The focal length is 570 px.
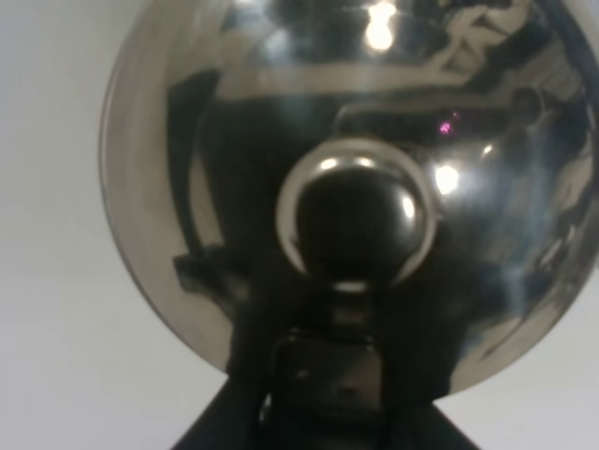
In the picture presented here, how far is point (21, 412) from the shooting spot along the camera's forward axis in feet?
0.947

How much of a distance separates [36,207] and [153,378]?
11.8 centimetres

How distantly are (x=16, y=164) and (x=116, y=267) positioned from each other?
7.4 cm

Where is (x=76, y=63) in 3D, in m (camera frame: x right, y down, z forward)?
(-0.115, -0.082, 0.297)

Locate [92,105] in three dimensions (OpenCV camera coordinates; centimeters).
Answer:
(-10.9, -6.2, 30.3)

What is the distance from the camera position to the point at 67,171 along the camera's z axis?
0.297 m

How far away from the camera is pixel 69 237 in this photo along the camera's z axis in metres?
0.299

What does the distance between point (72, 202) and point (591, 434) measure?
0.302 meters

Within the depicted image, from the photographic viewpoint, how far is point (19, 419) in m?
0.288

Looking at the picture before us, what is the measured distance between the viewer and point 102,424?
317 millimetres

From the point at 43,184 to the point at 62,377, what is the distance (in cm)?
10.1

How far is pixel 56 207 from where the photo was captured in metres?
0.294

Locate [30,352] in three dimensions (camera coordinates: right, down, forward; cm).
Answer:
(-13.5, 6.6, 29.0)

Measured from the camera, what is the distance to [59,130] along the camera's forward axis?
0.293 m

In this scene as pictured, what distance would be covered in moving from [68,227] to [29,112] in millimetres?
60

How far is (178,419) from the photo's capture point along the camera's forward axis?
0.345 meters

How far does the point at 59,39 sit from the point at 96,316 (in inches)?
5.71

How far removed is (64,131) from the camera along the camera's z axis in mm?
295
